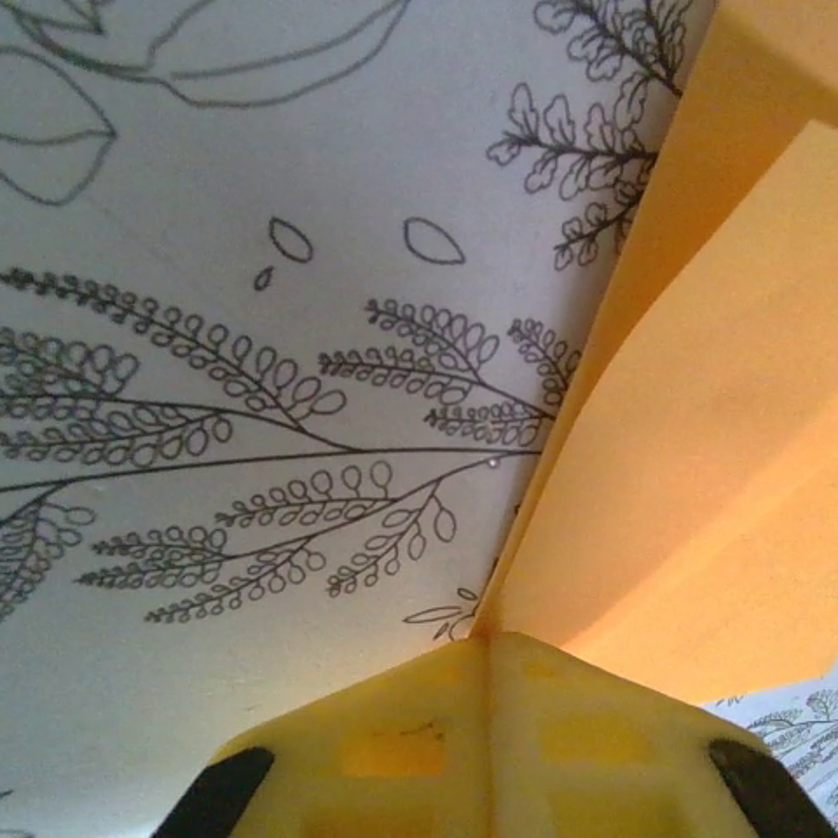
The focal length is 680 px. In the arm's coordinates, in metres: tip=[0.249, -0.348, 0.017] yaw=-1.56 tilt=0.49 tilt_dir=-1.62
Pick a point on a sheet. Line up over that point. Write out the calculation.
Sheet: pixel (751, 439)
Going straight down, the gripper lands at: (486, 664)
Gap right in the image ~ 0.041 m
Gap up in the image ~ 0.027 m
Image right, in the arm's axes = (cos(yaw), sin(yaw)) = (cos(-1.56), sin(-1.56)) = (0.011, -1.000)
Image up, in the arm's axes = (-sin(yaw), cos(yaw)) = (1.000, 0.011)
Move = gap right * image right + gap up * image up = 0.041 * (0.011, -1.000) + 0.027 * (1.000, 0.011) = (0.027, -0.041) m
Goal = tip + move = (0.249, -0.348) + (0.027, -0.041) = (0.276, -0.389) m
Distance to move = sqrt(0.027**2 + (-0.041)**2) = 0.049 m
Lined up before the move (within 0.02 m)? 0.049 >= 0.02, so no
